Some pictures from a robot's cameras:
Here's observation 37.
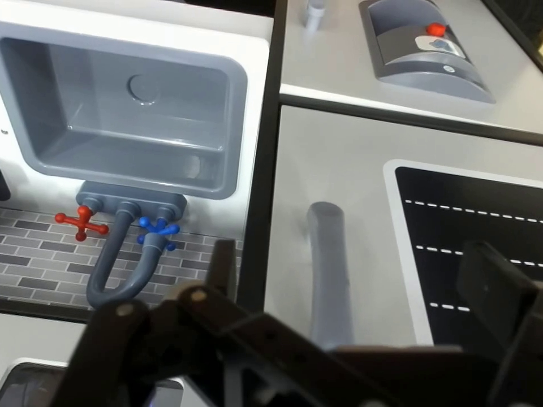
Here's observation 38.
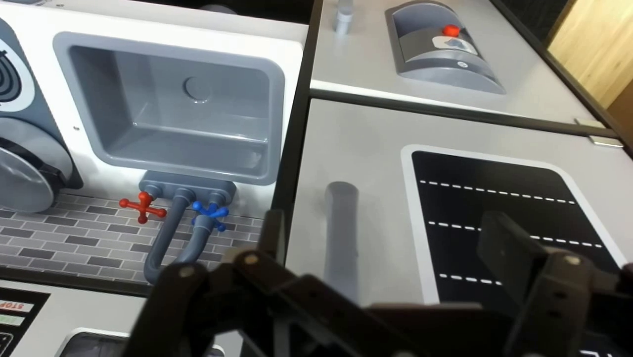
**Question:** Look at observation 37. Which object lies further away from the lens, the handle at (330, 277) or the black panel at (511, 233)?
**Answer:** black panel

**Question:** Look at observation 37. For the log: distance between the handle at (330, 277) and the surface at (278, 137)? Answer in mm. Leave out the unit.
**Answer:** 142

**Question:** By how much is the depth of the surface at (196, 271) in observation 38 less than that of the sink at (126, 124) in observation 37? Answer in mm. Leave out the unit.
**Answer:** 431

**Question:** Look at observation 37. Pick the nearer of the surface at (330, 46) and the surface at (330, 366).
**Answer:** surface at (330, 366)

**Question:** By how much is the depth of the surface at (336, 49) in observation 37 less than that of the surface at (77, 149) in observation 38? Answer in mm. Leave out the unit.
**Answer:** 98

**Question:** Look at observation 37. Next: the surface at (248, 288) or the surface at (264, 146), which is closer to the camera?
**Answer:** surface at (248, 288)

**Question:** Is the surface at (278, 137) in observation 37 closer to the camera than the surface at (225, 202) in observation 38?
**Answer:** Yes.

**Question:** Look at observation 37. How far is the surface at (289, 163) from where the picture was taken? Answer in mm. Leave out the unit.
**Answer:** 281

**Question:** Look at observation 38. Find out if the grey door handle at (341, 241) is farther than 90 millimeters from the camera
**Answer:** Yes.

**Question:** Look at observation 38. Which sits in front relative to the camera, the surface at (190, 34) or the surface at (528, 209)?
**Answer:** surface at (528, 209)

